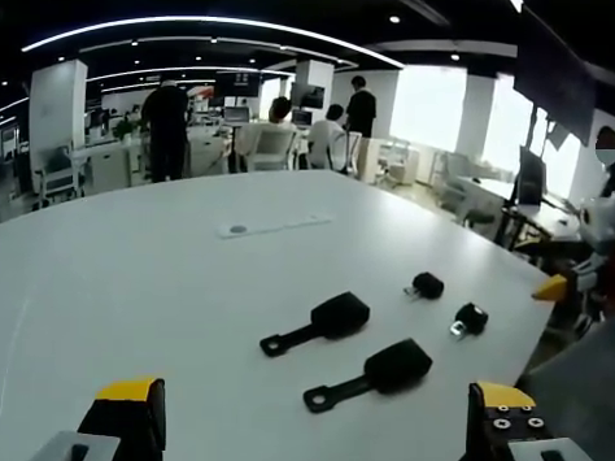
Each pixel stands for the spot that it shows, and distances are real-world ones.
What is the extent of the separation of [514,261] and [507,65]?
4185 mm

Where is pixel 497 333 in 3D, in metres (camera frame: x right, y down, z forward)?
(0.329, 0.171, 0.368)

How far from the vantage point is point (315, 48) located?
15.919 ft

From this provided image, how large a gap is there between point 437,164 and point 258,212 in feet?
14.01

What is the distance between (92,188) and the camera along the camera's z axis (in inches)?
95.95

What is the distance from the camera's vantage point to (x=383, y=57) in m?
4.34

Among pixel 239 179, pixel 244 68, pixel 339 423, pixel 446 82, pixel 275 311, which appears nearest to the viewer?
pixel 339 423

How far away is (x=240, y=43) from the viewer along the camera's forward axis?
4452 millimetres

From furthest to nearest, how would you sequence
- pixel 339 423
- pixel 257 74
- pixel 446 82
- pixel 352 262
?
pixel 446 82 > pixel 257 74 > pixel 352 262 > pixel 339 423

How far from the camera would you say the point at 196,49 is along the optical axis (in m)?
4.70

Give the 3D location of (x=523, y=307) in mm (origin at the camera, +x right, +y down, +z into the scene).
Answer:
(461, 154, 437)

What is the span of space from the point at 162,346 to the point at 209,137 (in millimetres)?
3107

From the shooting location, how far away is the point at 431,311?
421 mm

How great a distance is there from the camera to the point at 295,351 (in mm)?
328

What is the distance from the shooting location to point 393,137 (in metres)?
4.89

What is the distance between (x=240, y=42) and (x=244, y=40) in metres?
0.10

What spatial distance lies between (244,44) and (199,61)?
131.7 centimetres

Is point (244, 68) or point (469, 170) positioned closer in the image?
point (469, 170)

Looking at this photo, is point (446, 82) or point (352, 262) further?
point (446, 82)

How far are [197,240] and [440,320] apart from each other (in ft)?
1.70

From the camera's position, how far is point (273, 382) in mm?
280

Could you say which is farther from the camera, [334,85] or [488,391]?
[334,85]

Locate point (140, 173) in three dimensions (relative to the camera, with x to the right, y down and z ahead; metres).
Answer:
(-1.935, -0.697, 2.736)
